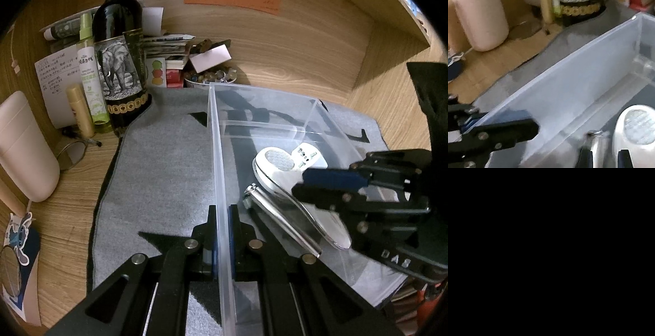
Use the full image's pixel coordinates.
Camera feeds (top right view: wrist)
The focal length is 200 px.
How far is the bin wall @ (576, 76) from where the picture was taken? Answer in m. 0.175 m
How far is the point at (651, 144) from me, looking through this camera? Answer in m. 0.125 m
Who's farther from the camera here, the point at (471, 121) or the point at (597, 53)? the point at (597, 53)
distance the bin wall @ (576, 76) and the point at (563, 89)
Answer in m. 0.017 m
